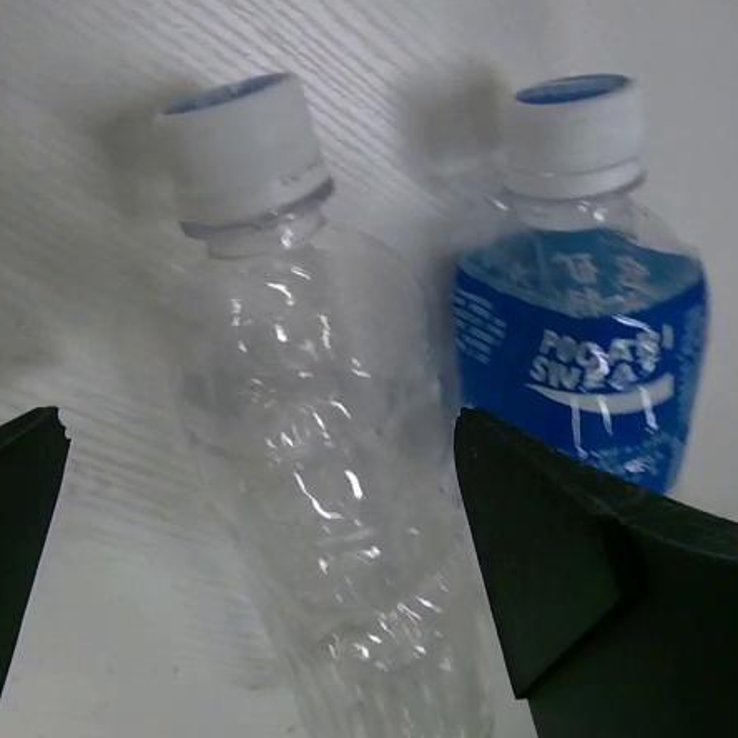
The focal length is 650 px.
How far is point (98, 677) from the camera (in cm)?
21.0
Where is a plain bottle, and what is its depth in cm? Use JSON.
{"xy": [311, 439], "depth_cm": 20.0}
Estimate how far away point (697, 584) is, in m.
0.063
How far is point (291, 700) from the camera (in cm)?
25.0
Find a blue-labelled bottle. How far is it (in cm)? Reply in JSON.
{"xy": [585, 339], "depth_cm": 15.1}
